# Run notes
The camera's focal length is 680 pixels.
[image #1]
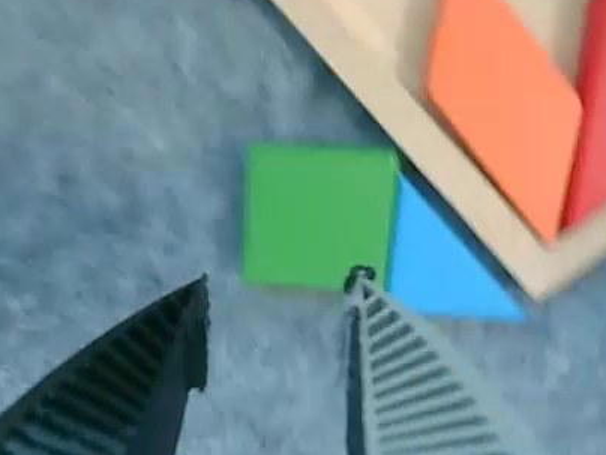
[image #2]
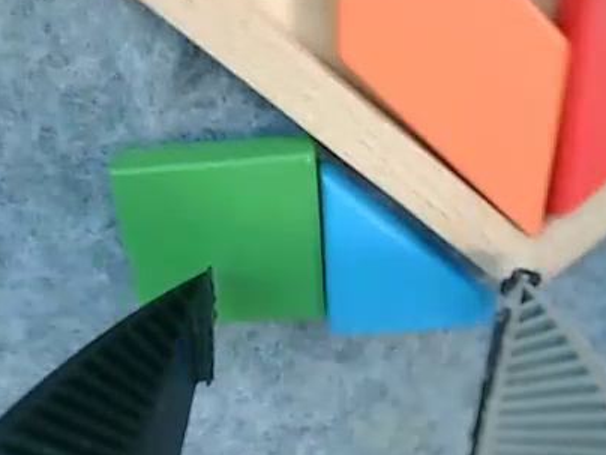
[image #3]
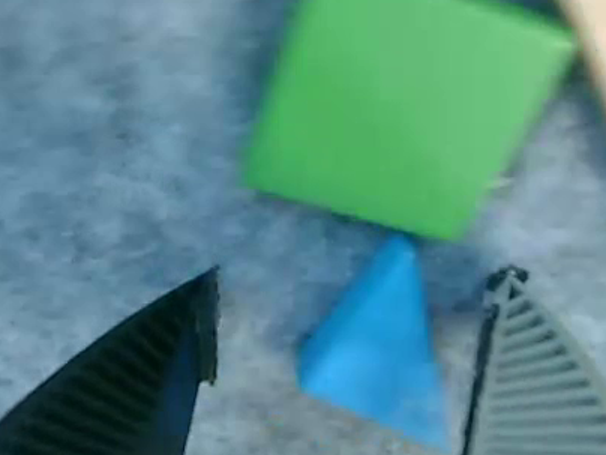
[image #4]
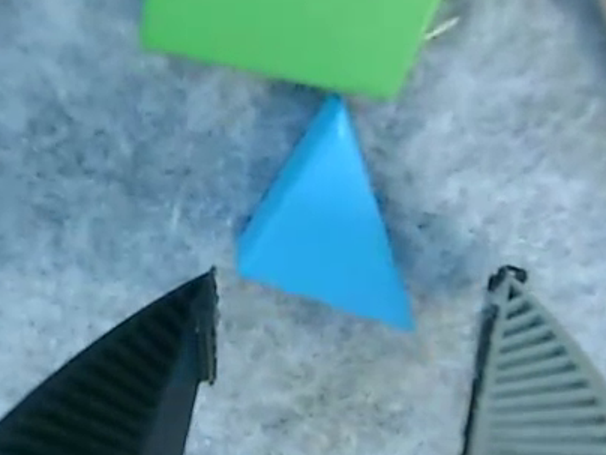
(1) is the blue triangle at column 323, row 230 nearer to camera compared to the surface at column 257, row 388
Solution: Yes.
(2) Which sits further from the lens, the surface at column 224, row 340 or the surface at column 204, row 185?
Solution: surface at column 224, row 340
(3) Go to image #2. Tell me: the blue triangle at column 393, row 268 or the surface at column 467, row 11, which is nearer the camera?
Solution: surface at column 467, row 11
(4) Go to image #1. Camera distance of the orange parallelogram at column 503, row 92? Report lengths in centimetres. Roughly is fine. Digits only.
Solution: 16
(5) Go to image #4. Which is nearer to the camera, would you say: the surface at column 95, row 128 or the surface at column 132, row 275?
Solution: surface at column 95, row 128
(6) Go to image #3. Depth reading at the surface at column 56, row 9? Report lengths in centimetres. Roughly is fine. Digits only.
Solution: 9
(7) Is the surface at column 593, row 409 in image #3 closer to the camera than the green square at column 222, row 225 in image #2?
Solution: Yes.
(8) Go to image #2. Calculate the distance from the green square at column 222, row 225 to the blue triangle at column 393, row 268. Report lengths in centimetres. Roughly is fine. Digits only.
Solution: 3
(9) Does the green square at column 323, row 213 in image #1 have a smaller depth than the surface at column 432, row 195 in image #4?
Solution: No.
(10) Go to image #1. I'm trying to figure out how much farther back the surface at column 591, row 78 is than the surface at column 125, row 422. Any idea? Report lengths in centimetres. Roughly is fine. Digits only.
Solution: 7
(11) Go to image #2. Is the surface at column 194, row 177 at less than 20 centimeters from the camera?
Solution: Yes.
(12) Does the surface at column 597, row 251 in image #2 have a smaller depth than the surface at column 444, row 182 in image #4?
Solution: No.
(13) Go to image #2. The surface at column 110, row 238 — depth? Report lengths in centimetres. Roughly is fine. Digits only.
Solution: 13
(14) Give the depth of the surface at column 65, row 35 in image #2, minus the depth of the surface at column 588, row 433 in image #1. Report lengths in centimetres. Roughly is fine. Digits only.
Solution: -8
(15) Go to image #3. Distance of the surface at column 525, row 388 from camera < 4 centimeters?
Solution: No.
